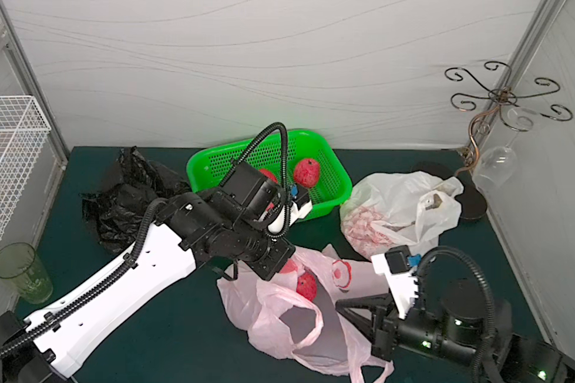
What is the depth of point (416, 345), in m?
0.57
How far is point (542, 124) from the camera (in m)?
0.82
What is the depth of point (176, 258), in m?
0.48
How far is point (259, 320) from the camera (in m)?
0.72
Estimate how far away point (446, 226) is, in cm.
100.4
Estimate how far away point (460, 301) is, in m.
0.50
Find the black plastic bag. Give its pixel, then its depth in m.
(134, 189), 0.976 m
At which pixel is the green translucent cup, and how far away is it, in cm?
(14, 261), 85.8 cm
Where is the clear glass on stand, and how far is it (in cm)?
(498, 161), 89.2 cm
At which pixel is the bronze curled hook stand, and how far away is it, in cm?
(517, 114), 83.1 cm
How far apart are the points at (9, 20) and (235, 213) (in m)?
0.77
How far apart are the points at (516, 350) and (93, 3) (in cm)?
98.6
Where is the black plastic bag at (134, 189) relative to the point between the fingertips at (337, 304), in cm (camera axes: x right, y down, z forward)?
-39.9, -17.9, 31.7
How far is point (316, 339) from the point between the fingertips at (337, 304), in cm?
7.5
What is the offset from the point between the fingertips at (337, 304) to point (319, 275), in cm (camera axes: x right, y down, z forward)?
-1.4, -2.8, 8.2
